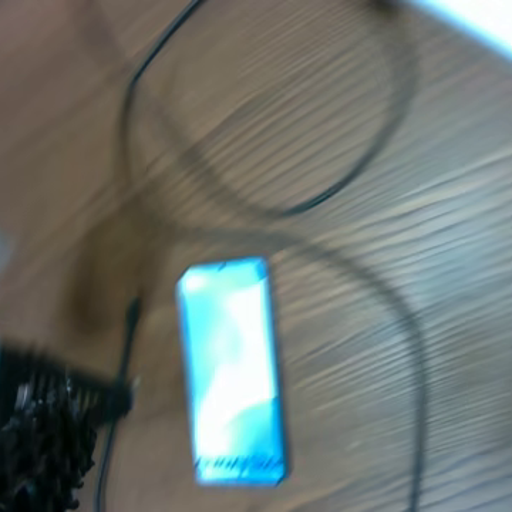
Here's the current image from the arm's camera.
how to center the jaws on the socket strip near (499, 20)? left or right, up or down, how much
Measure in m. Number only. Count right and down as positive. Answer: [0.100, -0.084]
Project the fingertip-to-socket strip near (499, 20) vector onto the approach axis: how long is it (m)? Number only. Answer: 0.226
